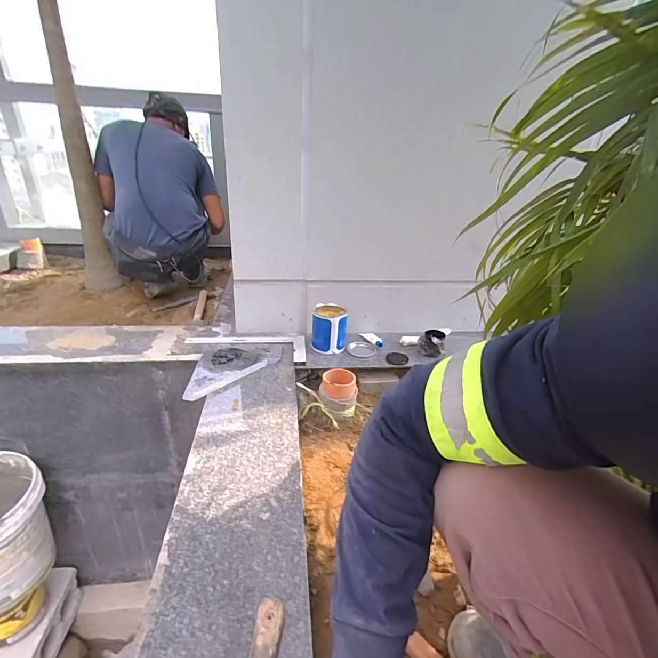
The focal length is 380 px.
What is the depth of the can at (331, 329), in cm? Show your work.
Endpoints: (330, 303), (330, 355)
Actual span ≈ 15.4 cm
Span in the image = 355 - 303 = 52 px
Distance from the camera = focal length * actual span / span in the image = 380 * 15.4 / 52 = 112.5 cm
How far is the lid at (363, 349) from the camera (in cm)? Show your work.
Endpoints: (346, 348), (376, 351)
Actual span ≈ 9.1 cm
Span in the image = sqrt((376 - 346)^2 + (351 - 348)^2) = 30 px
Distance from the camera = focal length * actual span / span in the image = 380 * 9.1 / 30 = 115.3 cm
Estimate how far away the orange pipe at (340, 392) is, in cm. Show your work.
Endpoints: (342, 368), (343, 416)
Actual span ≈ 12.3 cm
Span in the image = sqrt((343 - 342)^2 + (416 - 368)^2) = 48 px
Distance from the camera = focal length * actual span / span in the image = 380 * 12.3 / 48 = 97.4 cm
